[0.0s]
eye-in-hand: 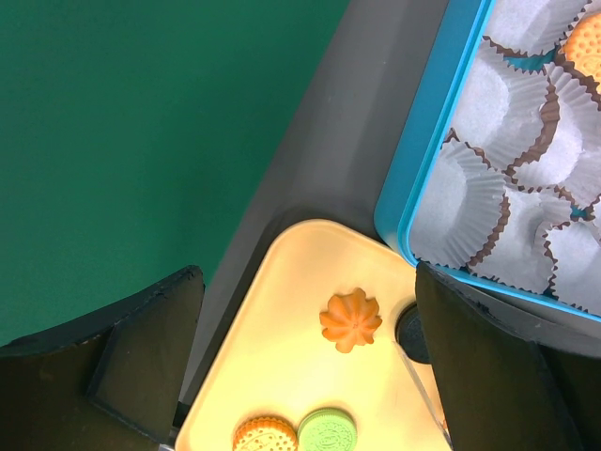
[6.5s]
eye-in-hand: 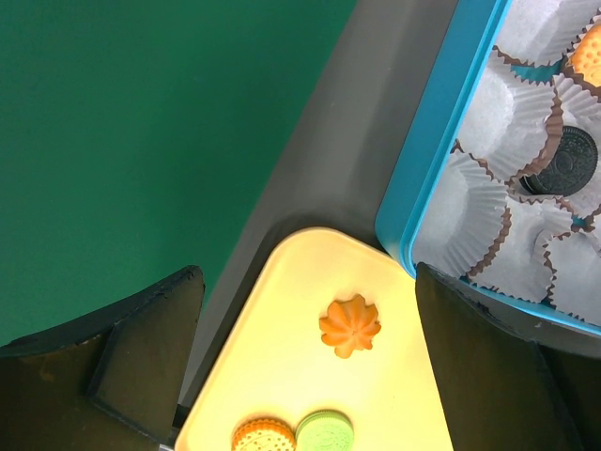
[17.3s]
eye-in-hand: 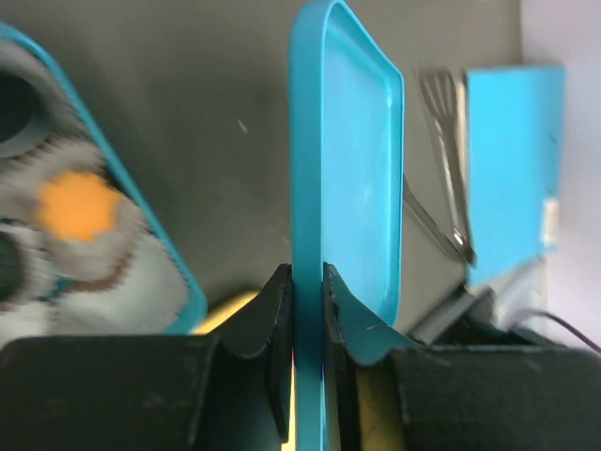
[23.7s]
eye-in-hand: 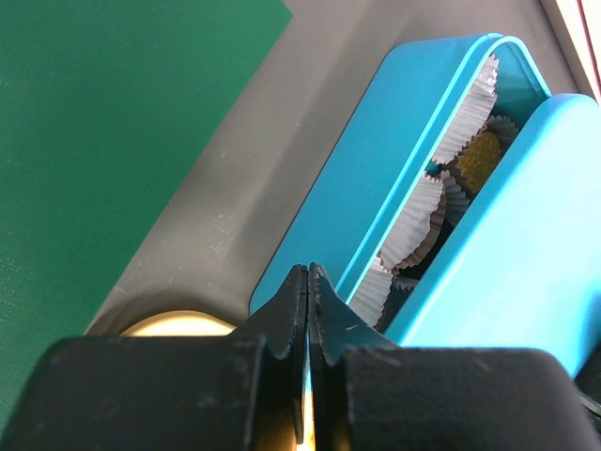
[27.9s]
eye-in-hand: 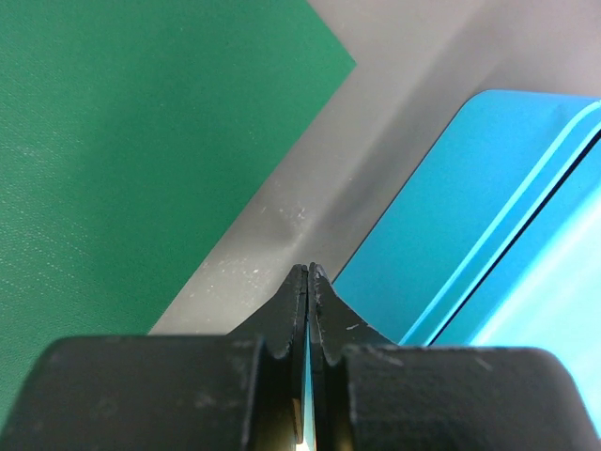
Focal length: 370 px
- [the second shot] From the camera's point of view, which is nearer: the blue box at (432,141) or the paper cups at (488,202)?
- The blue box
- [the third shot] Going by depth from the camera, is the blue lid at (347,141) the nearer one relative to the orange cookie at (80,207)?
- Yes
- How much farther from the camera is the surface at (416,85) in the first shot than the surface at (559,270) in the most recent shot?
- 11 cm
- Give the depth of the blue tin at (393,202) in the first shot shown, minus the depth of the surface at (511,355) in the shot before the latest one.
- 18 cm
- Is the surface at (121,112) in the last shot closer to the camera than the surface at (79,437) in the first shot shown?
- No
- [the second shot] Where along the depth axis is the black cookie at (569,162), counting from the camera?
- Roughly 22 cm
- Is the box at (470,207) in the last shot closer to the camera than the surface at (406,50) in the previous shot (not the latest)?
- Yes
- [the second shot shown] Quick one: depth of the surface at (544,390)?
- Roughly 7 cm
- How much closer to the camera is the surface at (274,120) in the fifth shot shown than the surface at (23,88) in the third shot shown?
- 5 cm
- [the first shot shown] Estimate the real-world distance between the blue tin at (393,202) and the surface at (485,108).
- Roughly 9 cm
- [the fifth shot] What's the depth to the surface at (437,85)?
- Roughly 16 cm
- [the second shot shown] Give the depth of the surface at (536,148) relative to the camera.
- Roughly 21 cm
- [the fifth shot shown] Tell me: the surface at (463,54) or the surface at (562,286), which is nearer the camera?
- The surface at (562,286)
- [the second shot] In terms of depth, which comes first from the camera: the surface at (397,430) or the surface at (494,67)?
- The surface at (494,67)
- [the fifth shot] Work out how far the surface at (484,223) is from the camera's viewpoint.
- Roughly 13 cm
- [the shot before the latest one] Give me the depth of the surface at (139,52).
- Roughly 12 cm
